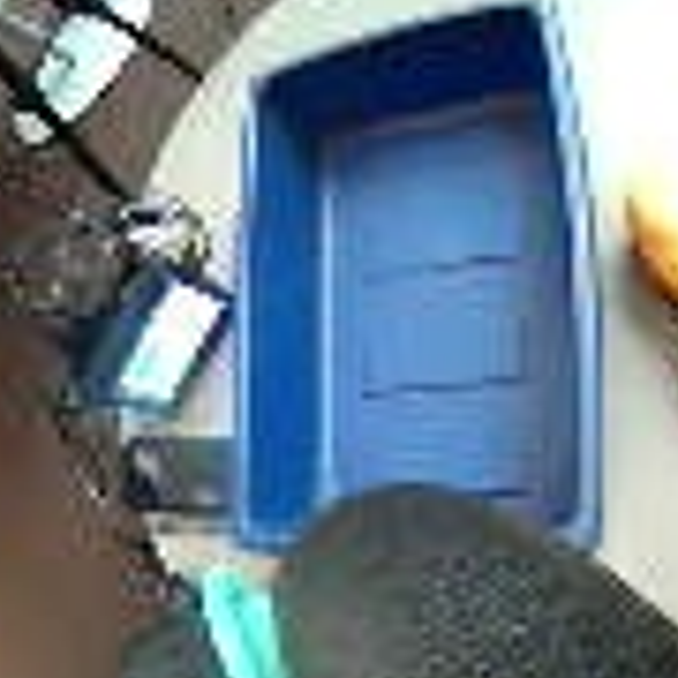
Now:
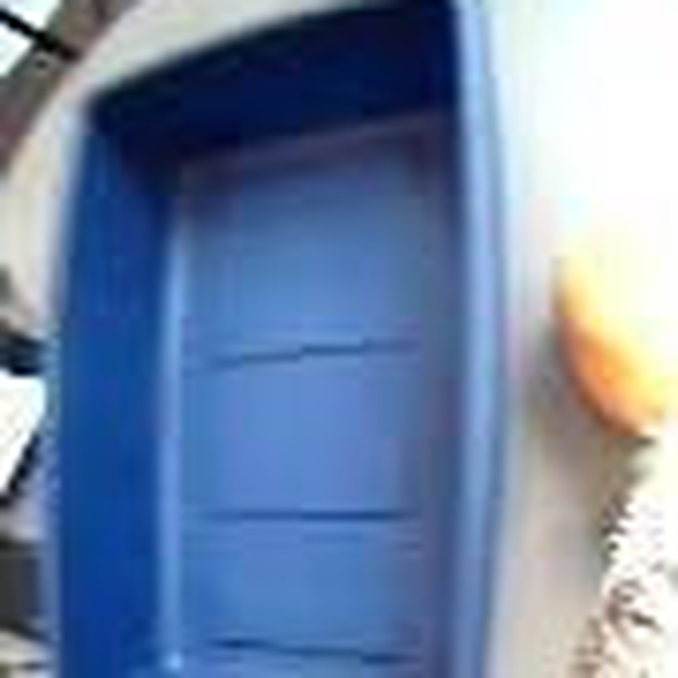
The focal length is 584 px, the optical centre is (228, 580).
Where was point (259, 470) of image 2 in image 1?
[402, 356]
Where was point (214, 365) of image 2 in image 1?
[361, 281]
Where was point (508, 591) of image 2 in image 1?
[606, 431]
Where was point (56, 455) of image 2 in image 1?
[241, 341]
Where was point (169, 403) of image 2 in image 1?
[325, 310]
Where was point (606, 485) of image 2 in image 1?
[673, 344]
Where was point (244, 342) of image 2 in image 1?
[384, 263]
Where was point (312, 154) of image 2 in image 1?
[431, 122]
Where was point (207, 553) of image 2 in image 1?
[359, 422]
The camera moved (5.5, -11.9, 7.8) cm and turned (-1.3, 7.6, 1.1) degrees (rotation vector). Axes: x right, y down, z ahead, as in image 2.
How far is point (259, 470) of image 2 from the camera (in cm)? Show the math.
In image 1: (402, 356)
Lens distortion: too large to triangulate
Estimated depth ≈ 36.3 cm
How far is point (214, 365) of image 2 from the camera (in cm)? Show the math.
In image 1: (361, 281)
Lens distortion: too large to triangulate
Estimated depth ≈ 37.0 cm
